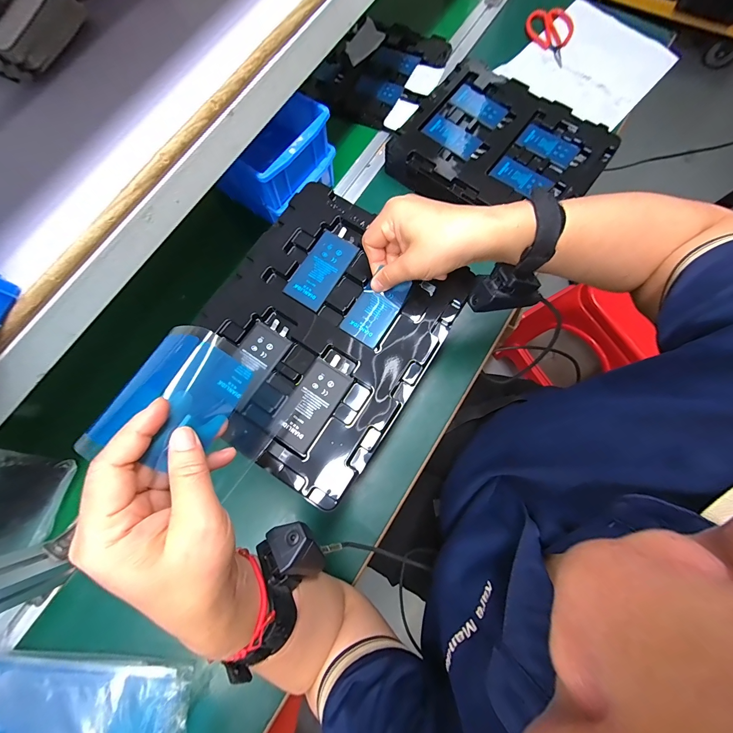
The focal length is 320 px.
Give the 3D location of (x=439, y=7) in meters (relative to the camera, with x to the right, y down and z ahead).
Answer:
(0.152, -0.742, 0.669)

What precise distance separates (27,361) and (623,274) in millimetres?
517

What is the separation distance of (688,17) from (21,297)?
2.355m

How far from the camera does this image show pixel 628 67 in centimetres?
61.8

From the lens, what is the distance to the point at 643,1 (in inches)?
49.82

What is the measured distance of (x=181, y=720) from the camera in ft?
1.134

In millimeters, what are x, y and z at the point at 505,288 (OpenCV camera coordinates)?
(131, -74, 305)

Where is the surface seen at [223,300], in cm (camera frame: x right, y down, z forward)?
(-14.8, -6.8, 33.6)

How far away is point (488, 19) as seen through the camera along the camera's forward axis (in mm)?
607

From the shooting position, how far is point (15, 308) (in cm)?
23.6

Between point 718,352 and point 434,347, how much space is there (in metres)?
0.193

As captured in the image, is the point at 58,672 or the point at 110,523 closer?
the point at 110,523

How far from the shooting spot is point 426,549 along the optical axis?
501mm

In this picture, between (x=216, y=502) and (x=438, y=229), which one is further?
(x=438, y=229)

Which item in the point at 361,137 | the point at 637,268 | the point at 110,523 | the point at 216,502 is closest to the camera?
the point at 110,523

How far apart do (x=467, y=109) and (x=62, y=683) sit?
900mm

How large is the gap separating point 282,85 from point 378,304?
0.789ft

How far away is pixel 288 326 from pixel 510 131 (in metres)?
0.455

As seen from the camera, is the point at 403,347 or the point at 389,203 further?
the point at 403,347

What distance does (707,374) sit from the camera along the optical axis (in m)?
0.189

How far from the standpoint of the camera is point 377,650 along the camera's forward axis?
284 millimetres

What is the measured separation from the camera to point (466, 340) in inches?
18.39

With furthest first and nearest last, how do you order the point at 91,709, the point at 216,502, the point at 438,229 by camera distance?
the point at 91,709 > the point at 438,229 > the point at 216,502
